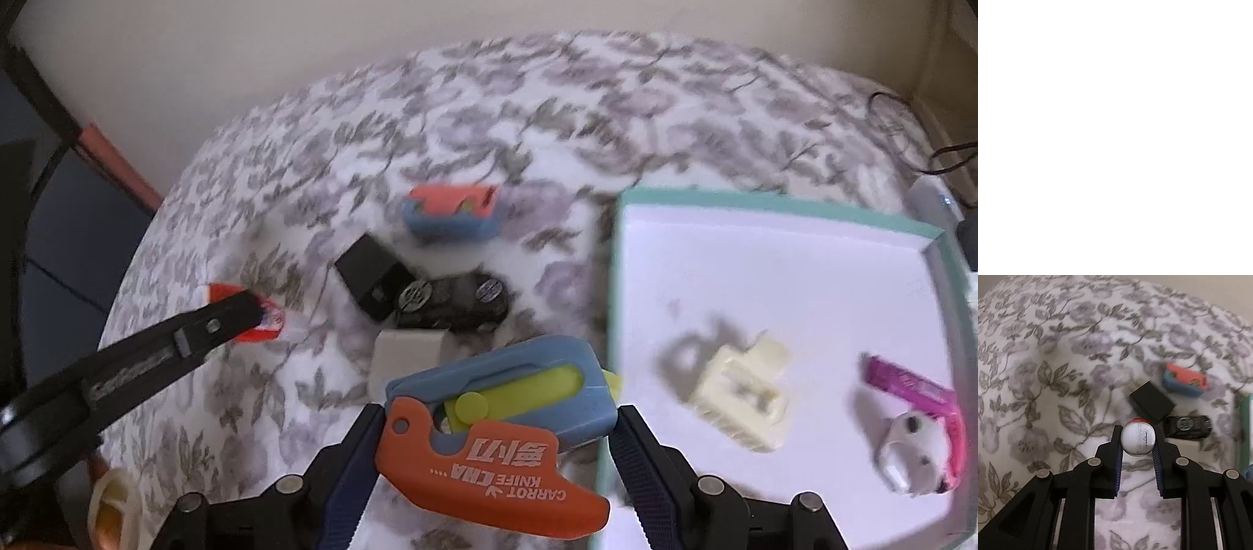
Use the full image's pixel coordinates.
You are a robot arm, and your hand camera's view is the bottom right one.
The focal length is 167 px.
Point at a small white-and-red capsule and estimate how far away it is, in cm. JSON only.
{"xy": [1138, 437], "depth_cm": 9.9}
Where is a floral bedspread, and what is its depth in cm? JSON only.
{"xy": [1027, 369], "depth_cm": 24.4}
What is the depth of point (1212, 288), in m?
0.38
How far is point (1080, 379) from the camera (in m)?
0.25
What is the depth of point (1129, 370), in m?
0.27
